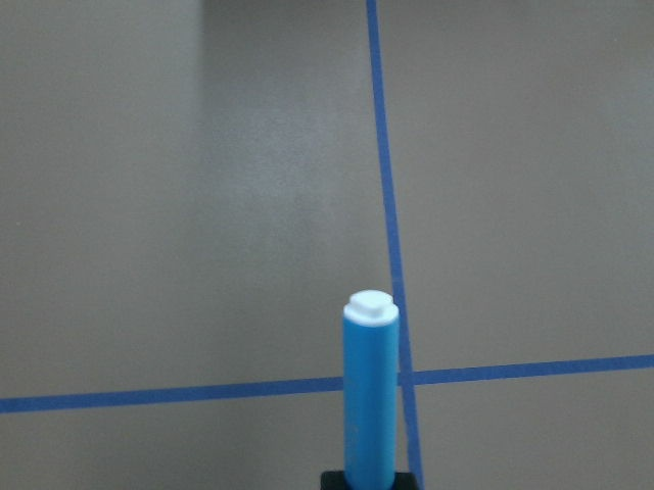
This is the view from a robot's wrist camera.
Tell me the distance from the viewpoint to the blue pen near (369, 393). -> Approx. 136 millimetres
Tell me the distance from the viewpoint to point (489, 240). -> Approx. 409 millimetres
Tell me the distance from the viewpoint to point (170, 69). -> Approx. 436 millimetres
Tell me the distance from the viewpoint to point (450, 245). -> Approx. 404 millimetres
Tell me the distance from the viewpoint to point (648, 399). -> Approx. 376 millimetres
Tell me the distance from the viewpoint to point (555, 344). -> Approx. 384 millimetres
